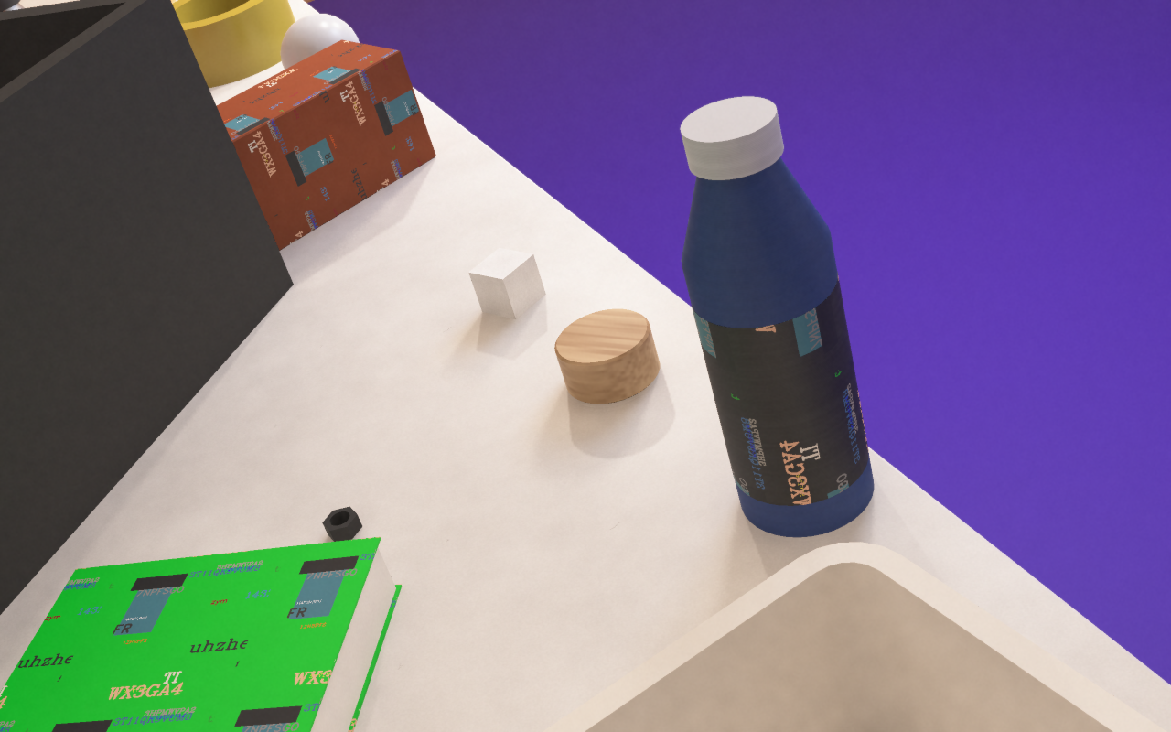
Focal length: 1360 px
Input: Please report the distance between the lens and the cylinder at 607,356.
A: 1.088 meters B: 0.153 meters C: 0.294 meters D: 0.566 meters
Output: D
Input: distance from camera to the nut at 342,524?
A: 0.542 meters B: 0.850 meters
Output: A
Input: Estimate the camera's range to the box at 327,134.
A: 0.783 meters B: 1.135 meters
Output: A
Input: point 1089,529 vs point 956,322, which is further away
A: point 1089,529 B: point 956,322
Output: B
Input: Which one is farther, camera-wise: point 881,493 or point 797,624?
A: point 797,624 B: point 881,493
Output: B
